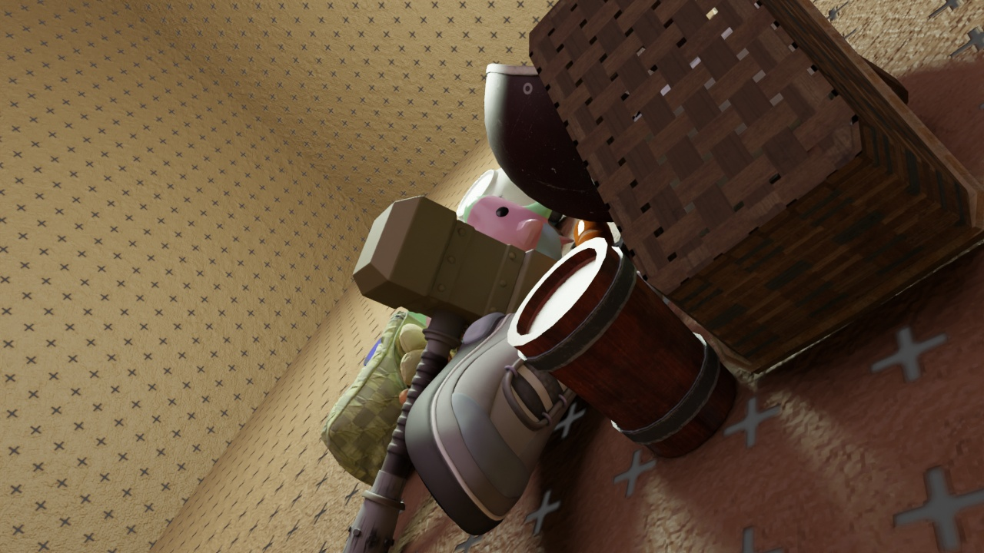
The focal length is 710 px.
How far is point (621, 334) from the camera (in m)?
0.378
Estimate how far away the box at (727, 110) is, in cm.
57.4
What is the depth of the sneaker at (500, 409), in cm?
48.2
